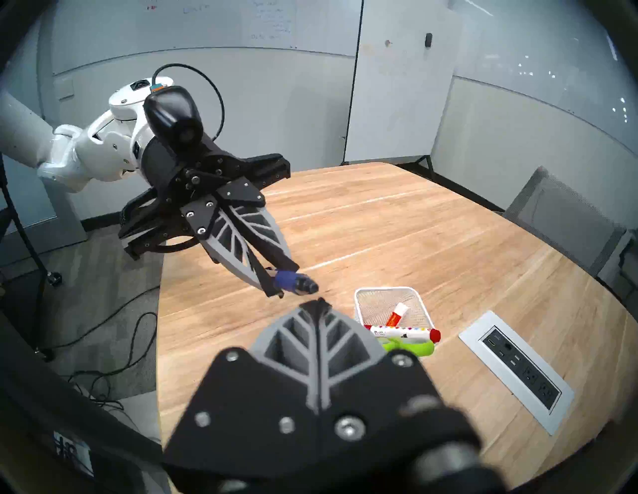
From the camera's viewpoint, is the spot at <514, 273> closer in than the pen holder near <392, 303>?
No
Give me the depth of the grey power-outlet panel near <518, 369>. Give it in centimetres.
35.5
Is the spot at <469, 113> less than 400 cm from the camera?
Yes
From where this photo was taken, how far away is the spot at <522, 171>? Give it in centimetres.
195.3
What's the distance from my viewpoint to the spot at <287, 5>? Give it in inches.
57.2
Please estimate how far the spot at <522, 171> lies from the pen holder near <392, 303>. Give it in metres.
2.504
